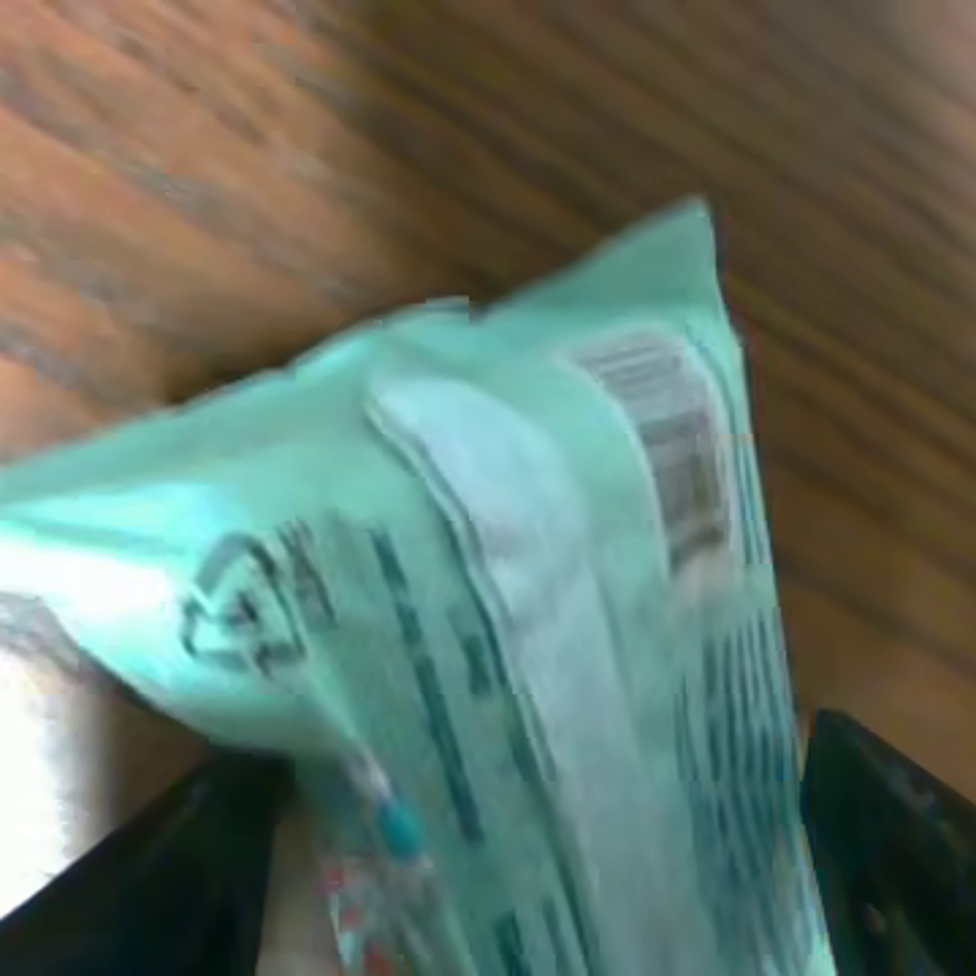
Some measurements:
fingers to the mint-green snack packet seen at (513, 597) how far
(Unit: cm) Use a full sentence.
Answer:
The distance separating the mint-green snack packet seen at (513, 597) from the fingertips is 3.7 cm.
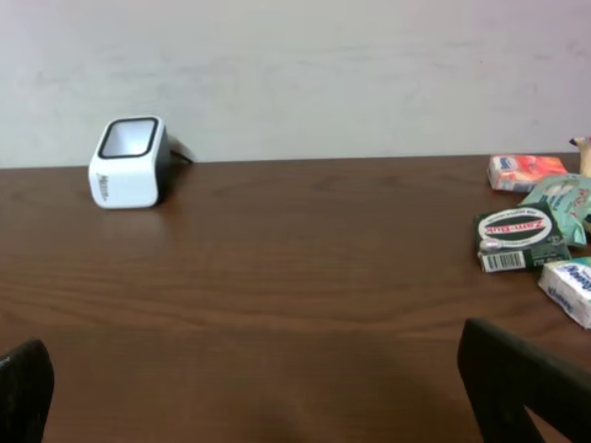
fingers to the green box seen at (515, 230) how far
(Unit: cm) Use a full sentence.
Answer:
The distance separating the green box seen at (515, 230) from the fingertips is 35.9 cm.
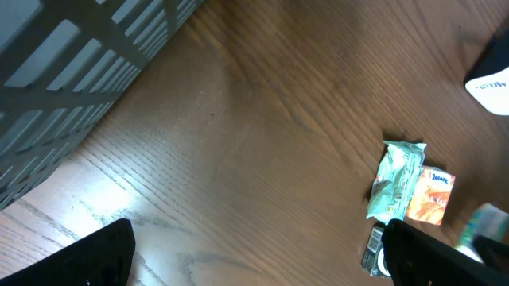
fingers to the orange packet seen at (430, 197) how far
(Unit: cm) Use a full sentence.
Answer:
The distance separating the orange packet seen at (430, 197) from the fingertips is 35.1 cm.
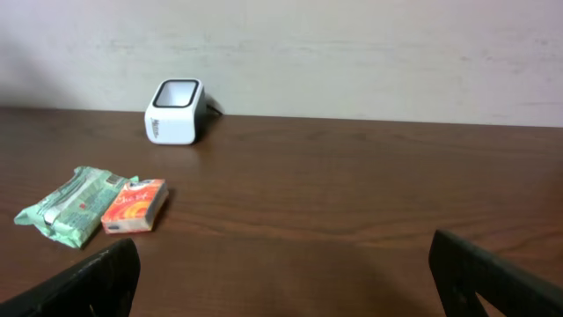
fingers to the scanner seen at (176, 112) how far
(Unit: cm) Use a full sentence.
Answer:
The distance separating the scanner seen at (176, 112) from the fingertips is 44.0 cm.
